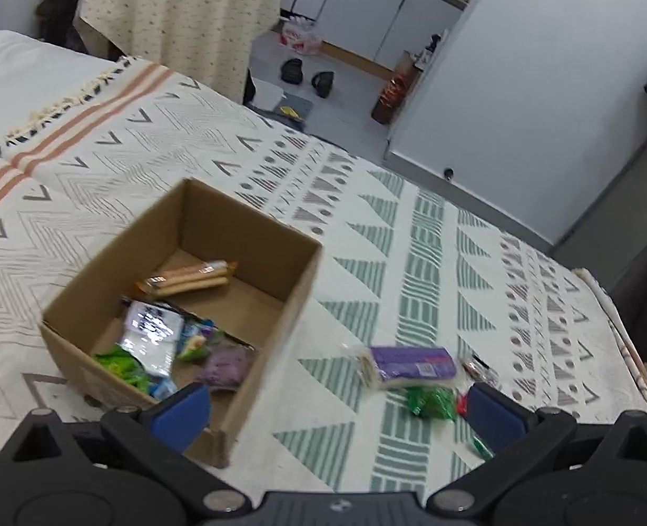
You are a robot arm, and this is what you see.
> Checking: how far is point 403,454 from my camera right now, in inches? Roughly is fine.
Its depth is about 14 in.
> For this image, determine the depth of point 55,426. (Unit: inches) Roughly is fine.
Looks like 3 in.
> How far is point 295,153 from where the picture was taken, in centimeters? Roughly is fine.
It's 65 cm away.
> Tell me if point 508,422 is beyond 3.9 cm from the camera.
yes
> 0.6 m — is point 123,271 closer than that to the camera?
yes
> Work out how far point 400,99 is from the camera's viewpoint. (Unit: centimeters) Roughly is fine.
I'd say 186 cm.
